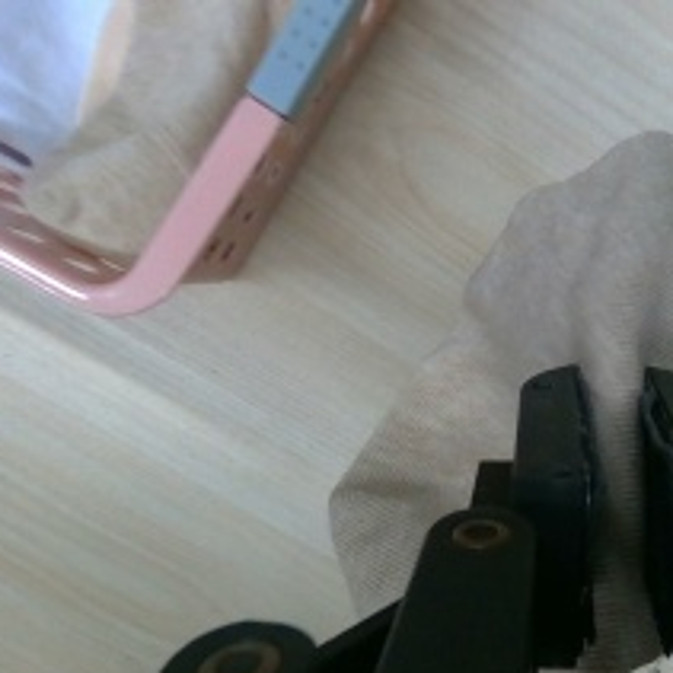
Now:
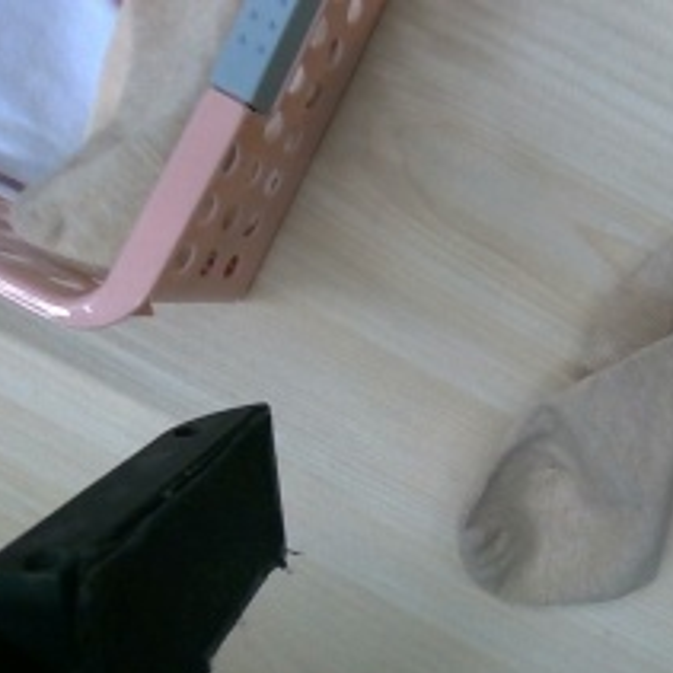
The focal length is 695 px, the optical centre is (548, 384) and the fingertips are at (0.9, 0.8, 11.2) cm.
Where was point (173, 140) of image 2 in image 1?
[202, 139]
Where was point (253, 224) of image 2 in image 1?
[251, 211]
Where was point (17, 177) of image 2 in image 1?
[9, 142]
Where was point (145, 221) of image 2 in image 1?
[174, 218]
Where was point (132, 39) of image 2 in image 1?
[133, 11]
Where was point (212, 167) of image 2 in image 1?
[245, 172]
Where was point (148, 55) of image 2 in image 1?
[150, 30]
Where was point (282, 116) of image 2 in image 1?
[303, 121]
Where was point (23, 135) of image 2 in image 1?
[15, 98]
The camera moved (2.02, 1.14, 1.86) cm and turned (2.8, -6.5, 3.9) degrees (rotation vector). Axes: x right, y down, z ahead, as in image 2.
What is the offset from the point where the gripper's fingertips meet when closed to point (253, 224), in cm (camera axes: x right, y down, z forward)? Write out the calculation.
Match in image 1: (251, 211)
Lens distortion: small
With the camera's turn undone = (251, 211) rotated by (-2.8, 6.5, -3.9) degrees = (333, 270)
Disparity in x = 333 - 253 = 80 px
Pixels from centre = 333 - 548 = -215 px
Depth = (focal length * move right - pixels from centre * move ahead) / disparity = (695 * 2.02 - (-215) * 1.86) / 80 = (1403.9 - (-399.9)) / 80 = 1803.8 / 80 = 22.5 cm
Right of the camera = (x - centre x) * depth / focal length = (253 - 548) * 22.5 / 695 = -9.6 cm
Down from the camera = (y - centre y) * depth / focal length = (224 - 384) * 22.5 / 695 = -5.2 cm
Offset = (right, down, depth) - fingertips = (-9.6, -5.2, 22.5) - (0.9, 0.8, 11.2) = (-10.5, -6.0, 11.3) cm
Would closing now pinch that exact spot? no
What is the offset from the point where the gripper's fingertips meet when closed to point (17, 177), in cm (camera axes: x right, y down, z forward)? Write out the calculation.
Match in image 1: (9, 142)
Lens distortion: small
With the camera's turn undone = (9, 142) rotated by (-2.8, 6.5, -3.9) degrees = (119, 227)
Disparity in x = 119 - 17 = 102 px
Pixels from centre = 119 - 548 = -429 px
Depth = (focal length * move right - pixels from centre * move ahead) / disparity = (695 * 2.02 - (-429) * 1.86) / 102 = (1403.9 - (-797.94)) / 102 = 2201.84 / 102 = 21.6 cm
Right of the camera ≈ -16.7 cm
Down from the camera ≈ -6.5 cm
Offset = (right, down, depth) - fingertips = (-16.7, -6.5, 21.6) - (0.9, 0.8, 11.2) = (-17.6, -7.3, 10.4) cm
Would closing now pinch that exact spot? no
